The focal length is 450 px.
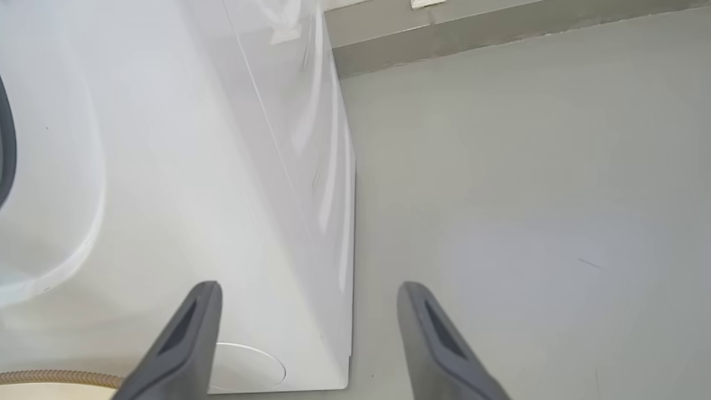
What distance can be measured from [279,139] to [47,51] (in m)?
0.144

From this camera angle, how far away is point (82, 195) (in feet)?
0.894

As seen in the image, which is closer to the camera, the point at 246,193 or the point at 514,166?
the point at 246,193

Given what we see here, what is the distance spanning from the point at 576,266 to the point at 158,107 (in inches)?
17.47

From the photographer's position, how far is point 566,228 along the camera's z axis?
1.745ft

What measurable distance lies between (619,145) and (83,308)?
2.142 ft

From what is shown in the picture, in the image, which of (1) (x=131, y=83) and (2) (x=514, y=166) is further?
(2) (x=514, y=166)

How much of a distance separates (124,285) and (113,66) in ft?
0.592

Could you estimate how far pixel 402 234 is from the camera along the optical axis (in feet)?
1.878

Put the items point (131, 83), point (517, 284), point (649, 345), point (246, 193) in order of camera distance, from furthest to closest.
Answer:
1. point (517, 284)
2. point (649, 345)
3. point (246, 193)
4. point (131, 83)

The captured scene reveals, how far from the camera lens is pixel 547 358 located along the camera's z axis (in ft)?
1.372

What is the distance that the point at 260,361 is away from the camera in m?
0.376

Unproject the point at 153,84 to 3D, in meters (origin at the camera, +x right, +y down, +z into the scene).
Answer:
(-0.099, -0.057, 0.209)

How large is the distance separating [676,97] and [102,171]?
0.740m

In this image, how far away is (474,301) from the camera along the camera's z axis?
0.481m

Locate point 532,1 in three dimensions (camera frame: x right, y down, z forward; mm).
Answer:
(312, -352, 841)

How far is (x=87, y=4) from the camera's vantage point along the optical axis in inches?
7.24

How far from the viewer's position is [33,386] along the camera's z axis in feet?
1.222

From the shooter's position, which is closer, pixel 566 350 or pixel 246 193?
pixel 246 193

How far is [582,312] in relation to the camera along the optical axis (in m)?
0.448

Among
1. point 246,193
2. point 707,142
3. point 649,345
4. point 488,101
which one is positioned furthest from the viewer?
point 488,101

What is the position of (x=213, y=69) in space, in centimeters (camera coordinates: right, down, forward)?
(-6.8, -6.3, 20.8)

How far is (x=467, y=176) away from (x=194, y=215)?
451 mm
